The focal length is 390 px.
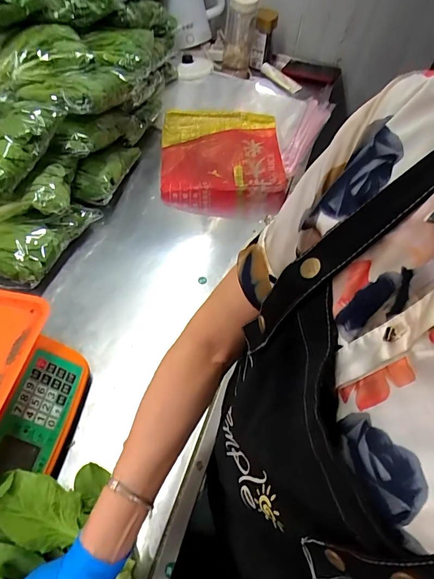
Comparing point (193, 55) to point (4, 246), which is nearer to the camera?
point (4, 246)

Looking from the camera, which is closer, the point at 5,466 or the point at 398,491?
the point at 398,491

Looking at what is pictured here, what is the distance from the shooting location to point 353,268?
0.253 metres

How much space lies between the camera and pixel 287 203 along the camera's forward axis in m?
0.328

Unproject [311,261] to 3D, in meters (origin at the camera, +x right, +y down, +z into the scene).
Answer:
(0.066, -0.020, 0.269)

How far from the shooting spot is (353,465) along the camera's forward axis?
0.731 feet

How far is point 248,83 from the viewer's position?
109.2 cm

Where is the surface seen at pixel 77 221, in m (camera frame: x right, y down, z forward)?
(-0.267, -0.131, 0.739)

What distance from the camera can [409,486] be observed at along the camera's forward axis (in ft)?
0.650

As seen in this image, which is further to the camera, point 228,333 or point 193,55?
point 193,55

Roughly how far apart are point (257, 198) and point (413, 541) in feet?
2.479

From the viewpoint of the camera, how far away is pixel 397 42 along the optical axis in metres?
1.085

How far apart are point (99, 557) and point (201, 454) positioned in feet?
0.633

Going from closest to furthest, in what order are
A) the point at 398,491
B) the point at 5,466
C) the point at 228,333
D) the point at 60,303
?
the point at 398,491, the point at 228,333, the point at 5,466, the point at 60,303

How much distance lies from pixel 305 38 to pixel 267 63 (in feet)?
0.433

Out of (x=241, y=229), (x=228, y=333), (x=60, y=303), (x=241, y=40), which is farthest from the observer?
(x=241, y=40)

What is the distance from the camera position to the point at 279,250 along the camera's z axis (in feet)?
1.052

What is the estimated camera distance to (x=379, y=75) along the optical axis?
113.7cm

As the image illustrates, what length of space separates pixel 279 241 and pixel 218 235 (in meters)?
0.518

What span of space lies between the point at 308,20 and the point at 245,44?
195 millimetres

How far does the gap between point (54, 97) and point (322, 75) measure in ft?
2.560

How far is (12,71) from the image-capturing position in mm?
773

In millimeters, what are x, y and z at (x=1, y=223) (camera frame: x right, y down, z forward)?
(-391, -120, 700)
